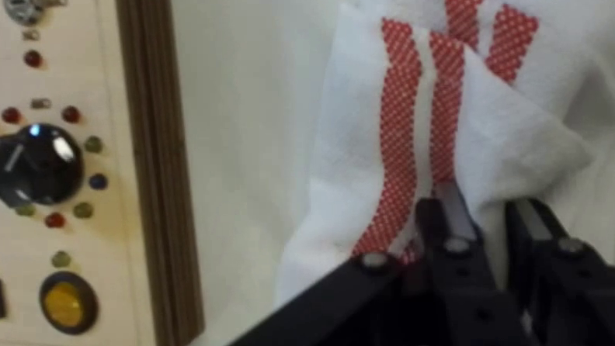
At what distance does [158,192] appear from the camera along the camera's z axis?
0.208 m

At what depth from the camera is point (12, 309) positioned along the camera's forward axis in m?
0.224

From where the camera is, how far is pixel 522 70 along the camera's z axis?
0.449 feet

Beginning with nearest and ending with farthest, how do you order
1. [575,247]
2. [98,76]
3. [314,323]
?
[314,323], [575,247], [98,76]

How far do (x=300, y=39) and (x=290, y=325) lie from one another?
119mm

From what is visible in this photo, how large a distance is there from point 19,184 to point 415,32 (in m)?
0.135

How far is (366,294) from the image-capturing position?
10.8cm

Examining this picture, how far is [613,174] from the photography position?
0.162m

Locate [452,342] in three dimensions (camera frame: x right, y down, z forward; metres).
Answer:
(0.024, 0.028, 0.093)

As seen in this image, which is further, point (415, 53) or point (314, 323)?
point (415, 53)

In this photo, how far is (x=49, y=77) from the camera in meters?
0.199

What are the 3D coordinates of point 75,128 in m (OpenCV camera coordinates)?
(-0.077, -0.015, 0.201)

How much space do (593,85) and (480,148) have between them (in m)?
0.033

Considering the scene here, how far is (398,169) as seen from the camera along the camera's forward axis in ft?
0.519

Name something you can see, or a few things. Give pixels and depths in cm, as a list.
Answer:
- bunched red-striped towel (410, 105): 15.2 cm

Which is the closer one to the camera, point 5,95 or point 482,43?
point 482,43

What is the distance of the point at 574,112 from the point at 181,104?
138mm

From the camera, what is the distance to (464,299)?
0.100m
